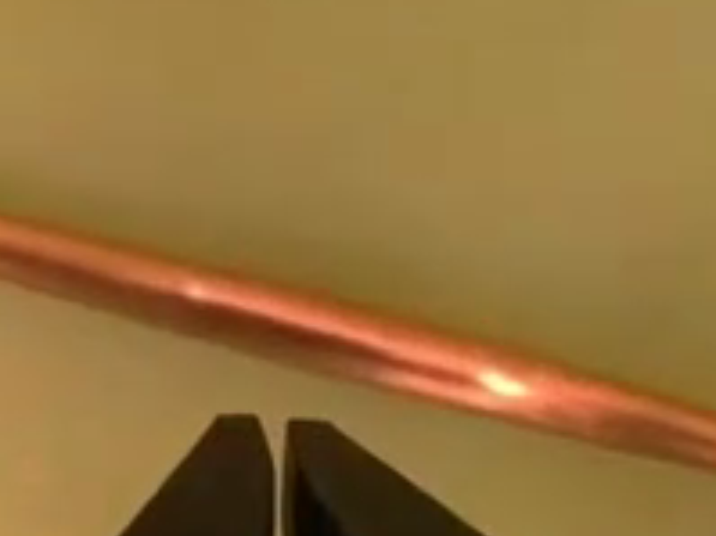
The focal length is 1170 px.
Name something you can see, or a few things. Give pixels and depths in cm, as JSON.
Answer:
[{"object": "thin copper knife", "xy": [16, 253], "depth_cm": 13.8}]

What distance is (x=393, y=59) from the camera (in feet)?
0.443

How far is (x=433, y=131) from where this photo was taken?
13.7 centimetres

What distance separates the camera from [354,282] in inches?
5.58

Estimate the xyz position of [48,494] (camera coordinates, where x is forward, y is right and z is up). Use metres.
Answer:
(0.148, -0.040, -0.030)

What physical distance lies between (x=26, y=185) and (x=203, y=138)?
22 millimetres

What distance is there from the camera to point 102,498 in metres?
0.148

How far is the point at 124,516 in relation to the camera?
0.149 meters

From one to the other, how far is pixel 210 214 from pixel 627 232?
48 millimetres

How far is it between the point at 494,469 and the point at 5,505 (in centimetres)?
6.3

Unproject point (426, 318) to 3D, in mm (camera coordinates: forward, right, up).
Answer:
(143, 8, -6)

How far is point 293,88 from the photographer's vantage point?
0.136 metres

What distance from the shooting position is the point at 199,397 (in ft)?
0.475

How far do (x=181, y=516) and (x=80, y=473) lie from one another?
70mm

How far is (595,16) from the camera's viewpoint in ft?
0.441

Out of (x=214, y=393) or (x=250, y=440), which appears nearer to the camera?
(x=250, y=440)
